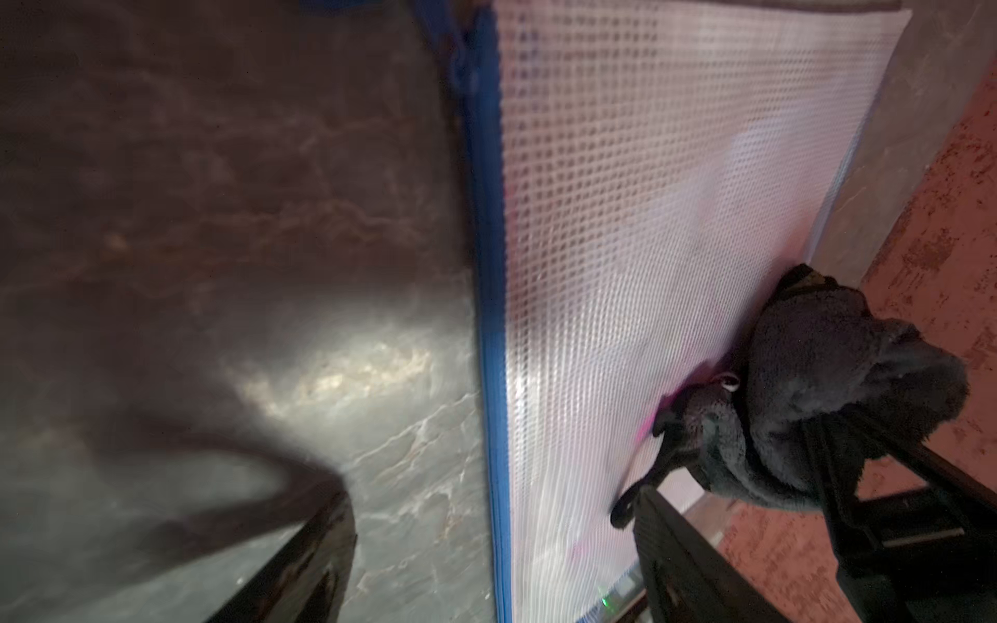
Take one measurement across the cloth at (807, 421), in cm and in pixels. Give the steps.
Physical size ≈ 12.4 cm
Endpoints: (743, 499), (893, 319)
Apparent size = √((893 - 743)² + (499 - 319)²) = 234 px
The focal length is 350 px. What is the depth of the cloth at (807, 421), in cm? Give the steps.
Depth = focal length × physical size / apparent size = 350 × 12.4 / 234 = 18.5 cm
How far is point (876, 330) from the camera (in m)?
0.17
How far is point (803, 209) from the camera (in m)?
0.20
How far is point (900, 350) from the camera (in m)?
0.17
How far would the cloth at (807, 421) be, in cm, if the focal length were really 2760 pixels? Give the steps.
Depth = focal length × physical size / apparent size = 2760 × 12.4 / 234 = 146.3 cm
